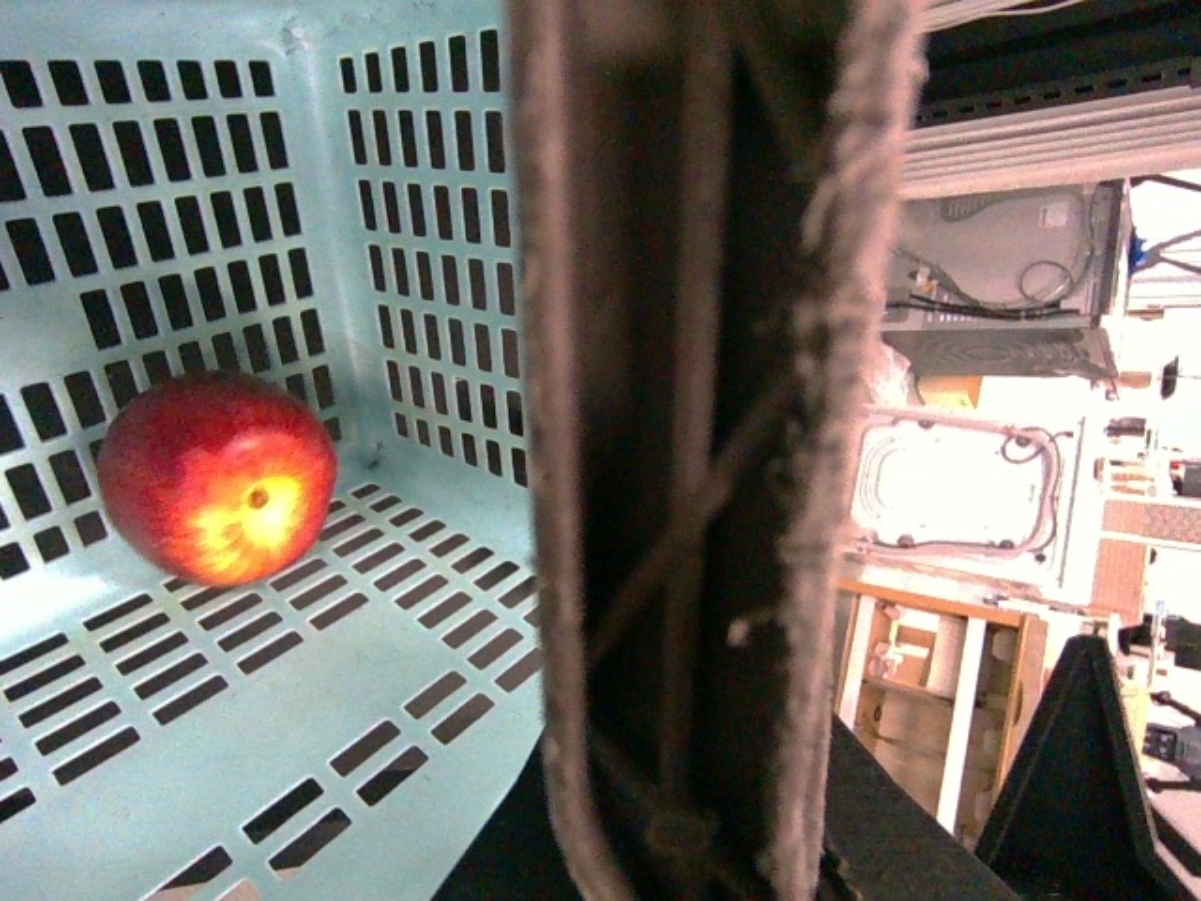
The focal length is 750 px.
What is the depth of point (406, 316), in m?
0.317
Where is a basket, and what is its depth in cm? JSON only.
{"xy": [265, 188], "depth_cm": 29.2}
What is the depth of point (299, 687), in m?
0.255
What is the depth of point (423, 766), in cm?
22.9
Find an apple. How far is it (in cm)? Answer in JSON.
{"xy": [218, 468], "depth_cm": 24.4}
